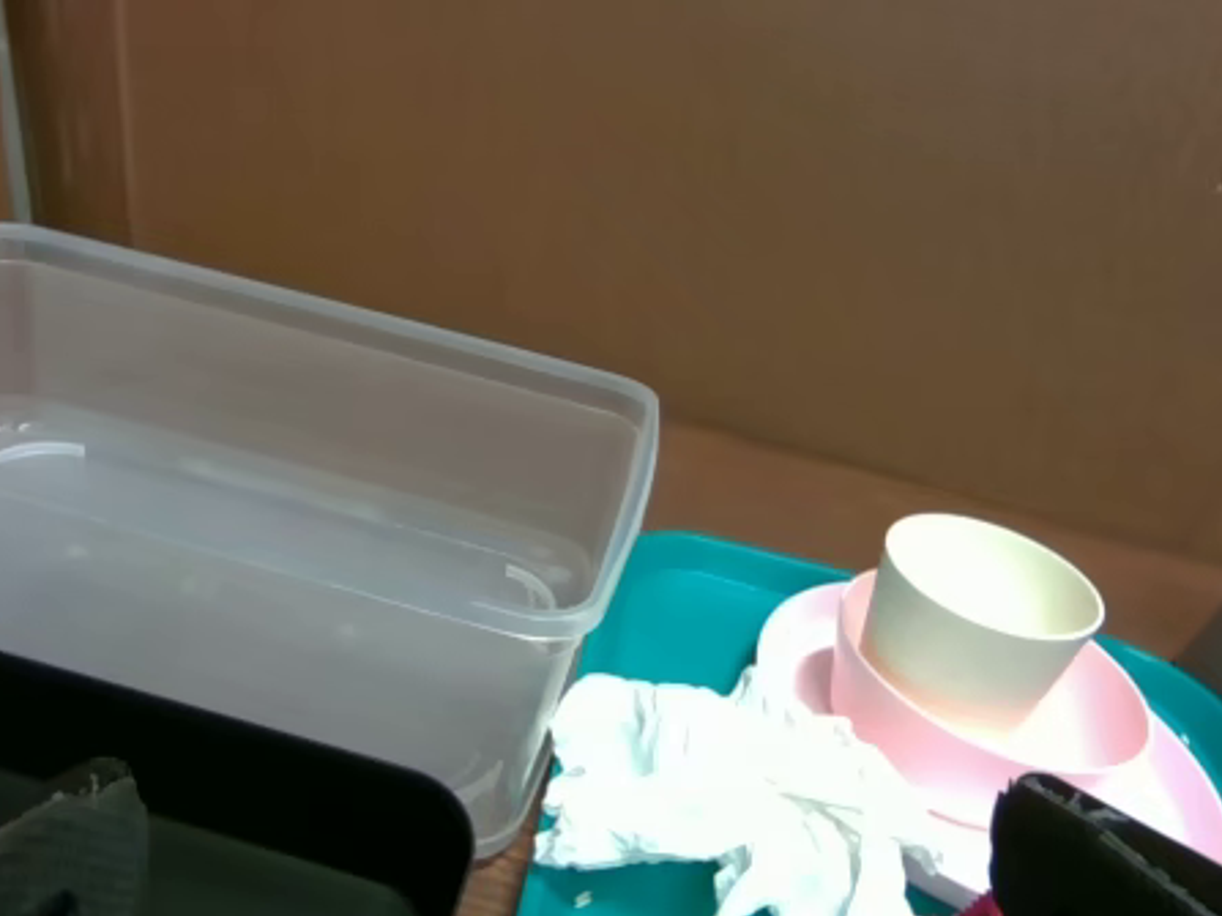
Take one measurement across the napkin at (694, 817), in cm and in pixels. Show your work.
Real size ≈ 12.7 cm
Edge pixels: (544, 801), (935, 844)
Apparent size = √((935 - 544)² + (844 - 801)²) = 393 px
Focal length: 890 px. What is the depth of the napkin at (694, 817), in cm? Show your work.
Depth = focal length × real size / apparent size = 890 × 12.7 / 393 = 28.8 cm
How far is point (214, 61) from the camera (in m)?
0.587
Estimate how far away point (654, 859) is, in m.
0.266
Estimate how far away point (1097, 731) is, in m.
0.323
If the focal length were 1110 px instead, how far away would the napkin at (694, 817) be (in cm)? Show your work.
Depth = focal length × real size / apparent size = 1110 × 12.7 / 393 = 35.9 cm
